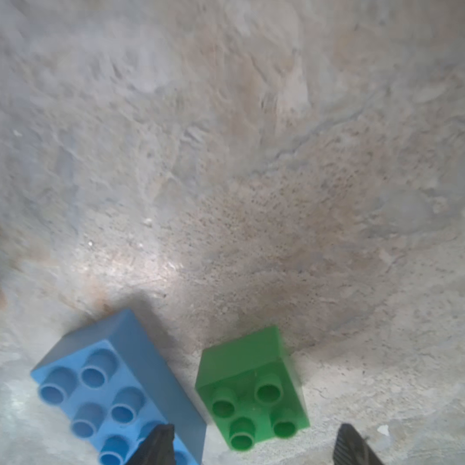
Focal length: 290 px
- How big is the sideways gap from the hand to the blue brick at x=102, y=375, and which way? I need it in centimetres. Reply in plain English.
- The sideways correction needed to align the end effector with the blue brick at x=102, y=375 is 5cm left.
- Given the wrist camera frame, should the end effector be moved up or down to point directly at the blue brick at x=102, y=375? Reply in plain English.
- To aim directly at the blue brick at x=102, y=375, the end effector must shift, in its own camera frame, up.
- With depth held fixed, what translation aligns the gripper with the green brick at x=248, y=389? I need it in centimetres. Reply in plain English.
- To aim the arm at the green brick at x=248, y=389, jog it 0cm left and 1cm up.
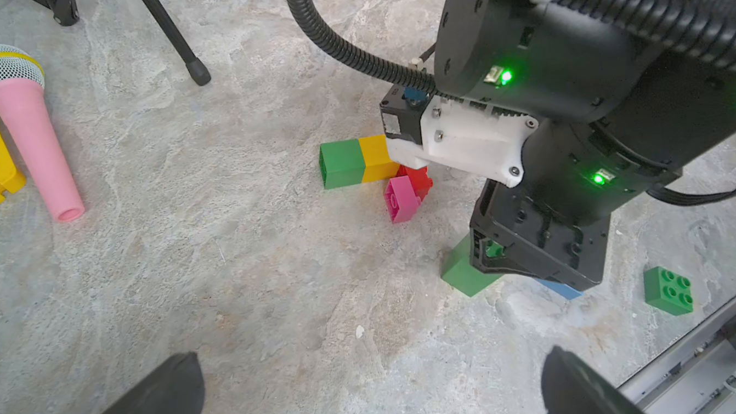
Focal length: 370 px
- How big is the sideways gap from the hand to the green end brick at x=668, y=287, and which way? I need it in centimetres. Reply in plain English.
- The sideways correction needed to align the end effector with the green end brick at x=668, y=287 is 27cm right.
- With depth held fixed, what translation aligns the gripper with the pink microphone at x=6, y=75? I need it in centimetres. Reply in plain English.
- To aim the arm at the pink microphone at x=6, y=75, jog it 32cm left and 0cm up.
